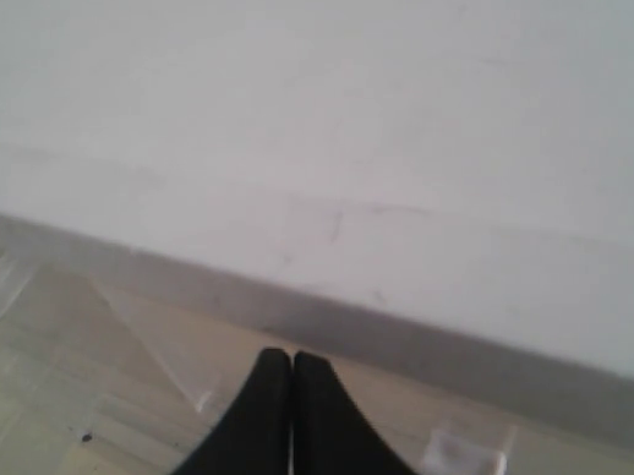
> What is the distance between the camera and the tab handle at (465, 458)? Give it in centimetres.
Maybe 12.2 centimetres.
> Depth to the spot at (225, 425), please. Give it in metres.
Maybe 0.086 metres.
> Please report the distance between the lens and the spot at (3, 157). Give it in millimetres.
Roughly 150 millimetres from the viewpoint.
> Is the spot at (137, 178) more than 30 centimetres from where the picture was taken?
No.
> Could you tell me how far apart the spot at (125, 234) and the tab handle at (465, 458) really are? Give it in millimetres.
Looks like 80 millimetres.
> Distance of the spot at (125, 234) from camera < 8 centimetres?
No.
